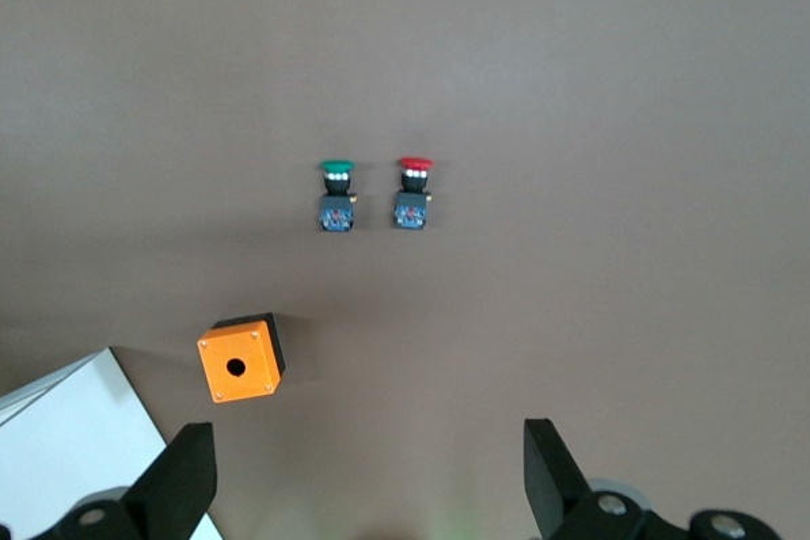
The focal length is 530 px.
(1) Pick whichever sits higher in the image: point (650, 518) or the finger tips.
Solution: the finger tips
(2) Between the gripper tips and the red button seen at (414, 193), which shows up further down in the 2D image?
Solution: the gripper tips
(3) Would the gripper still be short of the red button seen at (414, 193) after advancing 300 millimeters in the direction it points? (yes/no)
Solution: yes
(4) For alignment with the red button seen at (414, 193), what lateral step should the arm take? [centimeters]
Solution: right: 2.6 centimeters
